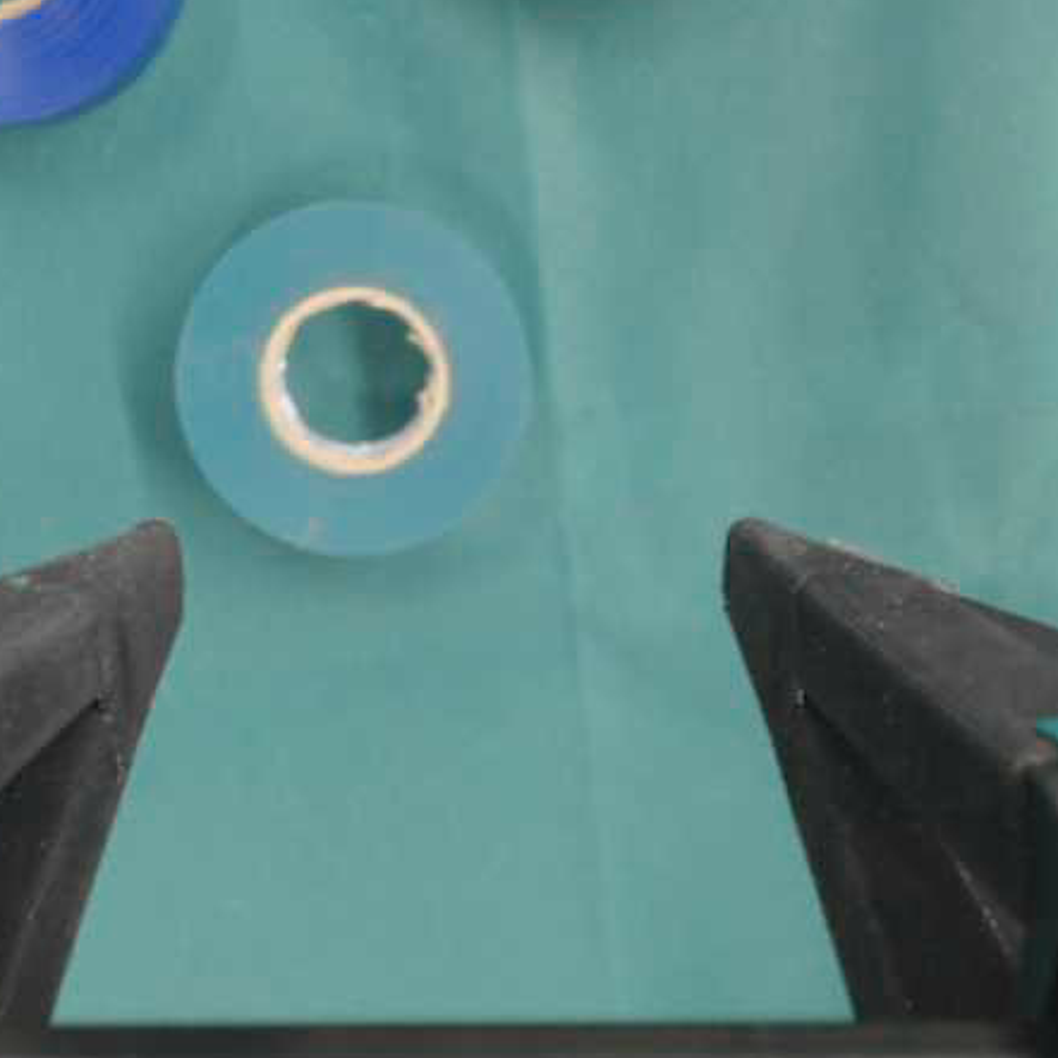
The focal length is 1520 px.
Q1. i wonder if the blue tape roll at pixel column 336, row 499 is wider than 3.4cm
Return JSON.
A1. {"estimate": true}

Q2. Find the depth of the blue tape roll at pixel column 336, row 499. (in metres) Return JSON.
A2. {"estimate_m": 0.312}

